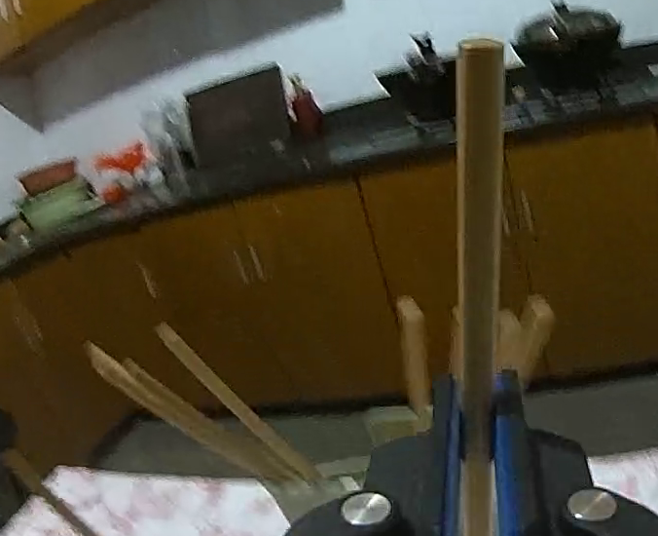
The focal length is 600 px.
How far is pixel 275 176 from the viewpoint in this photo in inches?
62.95

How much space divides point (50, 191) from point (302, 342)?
1.330 meters

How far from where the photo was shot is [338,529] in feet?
0.253

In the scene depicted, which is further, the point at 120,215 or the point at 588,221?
the point at 120,215

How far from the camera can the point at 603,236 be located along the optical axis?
52.73 inches

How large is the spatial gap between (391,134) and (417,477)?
5.334 ft

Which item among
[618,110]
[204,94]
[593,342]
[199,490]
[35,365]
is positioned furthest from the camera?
[204,94]

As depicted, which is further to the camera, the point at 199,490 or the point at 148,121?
the point at 148,121

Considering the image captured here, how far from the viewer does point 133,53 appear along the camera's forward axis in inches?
89.29

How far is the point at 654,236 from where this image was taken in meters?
1.294

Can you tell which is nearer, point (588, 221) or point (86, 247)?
point (588, 221)

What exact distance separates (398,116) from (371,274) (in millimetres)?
588

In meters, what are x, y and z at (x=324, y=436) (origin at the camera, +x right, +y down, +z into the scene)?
(-0.026, 0.496, 1.739)

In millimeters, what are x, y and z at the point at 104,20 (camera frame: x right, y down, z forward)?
(-938, -939, 2123)

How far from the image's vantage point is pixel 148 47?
2.233m

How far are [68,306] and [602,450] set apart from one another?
172.5 cm

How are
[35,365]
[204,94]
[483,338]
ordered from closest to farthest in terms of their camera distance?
[483,338]
[35,365]
[204,94]

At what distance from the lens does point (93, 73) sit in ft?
7.785

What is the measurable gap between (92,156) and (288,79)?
40.60 inches

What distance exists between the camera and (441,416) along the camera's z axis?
103 millimetres

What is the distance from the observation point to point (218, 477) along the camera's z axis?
5.582 feet

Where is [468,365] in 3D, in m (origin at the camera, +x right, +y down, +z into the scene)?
(0.025, 0.018, 0.105)

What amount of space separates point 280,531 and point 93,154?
236.0 centimetres
